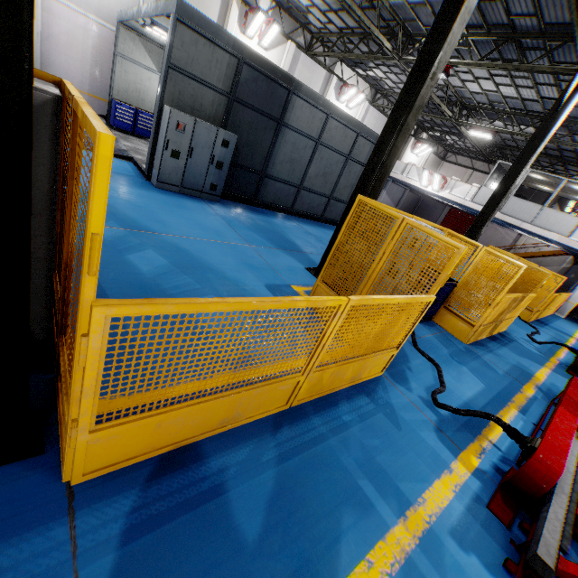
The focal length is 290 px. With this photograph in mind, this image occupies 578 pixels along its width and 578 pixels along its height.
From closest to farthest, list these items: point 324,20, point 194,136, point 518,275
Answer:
point 518,275 < point 194,136 < point 324,20

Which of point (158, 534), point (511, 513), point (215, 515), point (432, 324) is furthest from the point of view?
point (432, 324)

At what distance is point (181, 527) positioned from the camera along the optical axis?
6.53 feet

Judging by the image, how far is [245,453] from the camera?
262 cm

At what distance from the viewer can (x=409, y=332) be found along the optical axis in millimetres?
4223

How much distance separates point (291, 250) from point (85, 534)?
7.27 meters

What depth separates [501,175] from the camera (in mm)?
29828

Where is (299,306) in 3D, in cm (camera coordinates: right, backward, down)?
(8, -233, 14)

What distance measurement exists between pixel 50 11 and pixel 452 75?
19.3 meters

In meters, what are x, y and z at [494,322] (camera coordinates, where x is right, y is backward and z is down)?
(5.72, -8.04, 0.94)

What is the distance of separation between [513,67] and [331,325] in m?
14.1

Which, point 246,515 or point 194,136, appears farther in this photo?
point 194,136

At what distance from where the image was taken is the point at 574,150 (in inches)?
723

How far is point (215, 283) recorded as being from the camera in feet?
16.7

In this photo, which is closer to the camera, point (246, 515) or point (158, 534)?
point (158, 534)

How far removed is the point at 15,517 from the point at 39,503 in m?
0.11

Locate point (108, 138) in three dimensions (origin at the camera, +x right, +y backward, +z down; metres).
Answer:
(-0.67, -1.08, -0.56)

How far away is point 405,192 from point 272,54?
21.4m

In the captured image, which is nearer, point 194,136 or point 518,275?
point 518,275

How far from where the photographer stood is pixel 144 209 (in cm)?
683

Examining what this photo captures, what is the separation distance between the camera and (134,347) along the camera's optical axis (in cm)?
318

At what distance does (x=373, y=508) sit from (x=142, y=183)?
30.4ft

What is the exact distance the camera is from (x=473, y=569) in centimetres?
251
